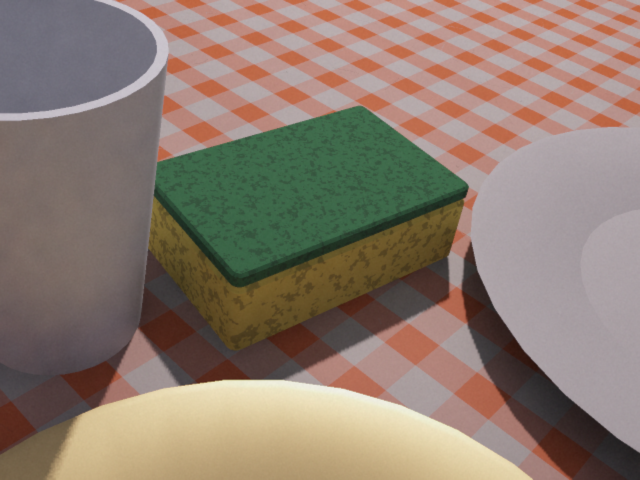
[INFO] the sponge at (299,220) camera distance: 0.253m
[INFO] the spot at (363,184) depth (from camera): 0.274m
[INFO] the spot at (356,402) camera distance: 0.221m
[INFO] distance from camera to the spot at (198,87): 0.388m
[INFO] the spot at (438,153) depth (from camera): 0.365m
